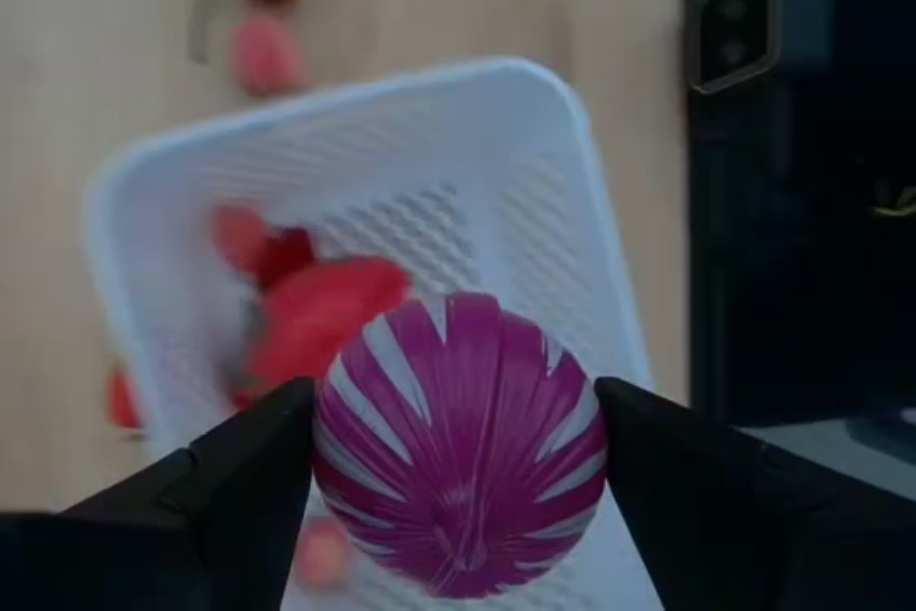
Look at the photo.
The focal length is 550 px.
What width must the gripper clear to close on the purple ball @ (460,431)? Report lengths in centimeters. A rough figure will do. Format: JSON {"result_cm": 5}
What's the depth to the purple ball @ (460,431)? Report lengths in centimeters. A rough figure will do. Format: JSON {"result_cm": 9}
